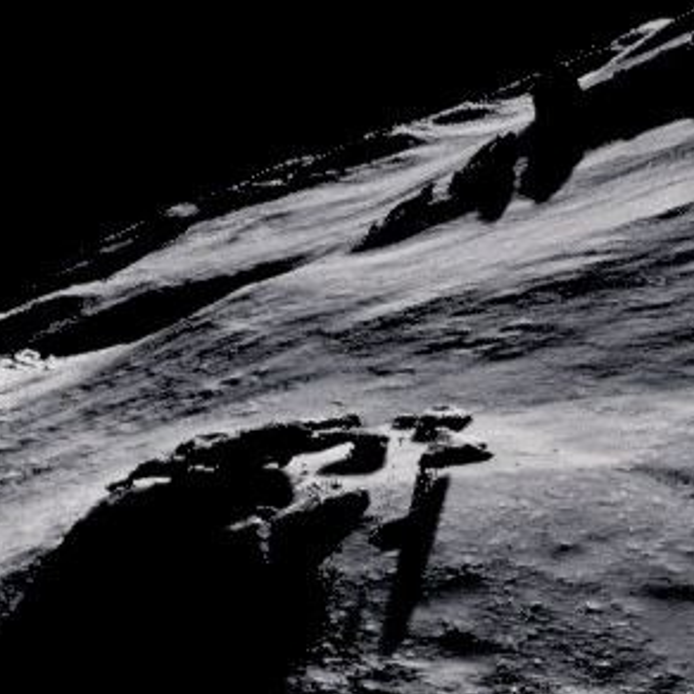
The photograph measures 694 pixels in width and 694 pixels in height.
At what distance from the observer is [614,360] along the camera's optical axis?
14.9 metres

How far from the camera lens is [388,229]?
45.3 meters

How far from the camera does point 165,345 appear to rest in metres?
33.8

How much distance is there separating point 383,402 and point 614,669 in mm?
9562

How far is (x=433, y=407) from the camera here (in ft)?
47.4

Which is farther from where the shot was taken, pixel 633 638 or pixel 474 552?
pixel 474 552

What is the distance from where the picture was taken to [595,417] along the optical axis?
502 inches

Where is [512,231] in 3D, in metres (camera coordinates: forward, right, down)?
(31.91, 6.37, -4.19)

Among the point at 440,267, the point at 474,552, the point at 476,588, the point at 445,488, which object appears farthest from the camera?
the point at 440,267

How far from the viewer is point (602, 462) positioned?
10943 mm

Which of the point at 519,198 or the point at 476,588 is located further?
the point at 519,198

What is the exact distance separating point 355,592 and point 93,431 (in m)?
17.4

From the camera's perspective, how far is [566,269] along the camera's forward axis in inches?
854

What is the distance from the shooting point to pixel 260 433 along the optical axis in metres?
11.9

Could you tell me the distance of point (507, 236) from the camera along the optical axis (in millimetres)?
30983

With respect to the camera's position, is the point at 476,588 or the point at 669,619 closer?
the point at 669,619

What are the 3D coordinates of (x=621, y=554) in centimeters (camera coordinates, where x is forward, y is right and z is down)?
(900, 324, 252)

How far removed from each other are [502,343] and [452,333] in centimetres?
205

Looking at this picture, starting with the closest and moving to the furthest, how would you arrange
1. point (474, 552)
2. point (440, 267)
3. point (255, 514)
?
1. point (474, 552)
2. point (255, 514)
3. point (440, 267)

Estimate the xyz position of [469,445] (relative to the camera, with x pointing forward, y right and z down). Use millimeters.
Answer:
(9586, 1509, 1292)

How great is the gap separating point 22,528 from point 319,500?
365 inches

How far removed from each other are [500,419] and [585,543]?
4.60 meters

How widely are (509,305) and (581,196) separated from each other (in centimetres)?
1706
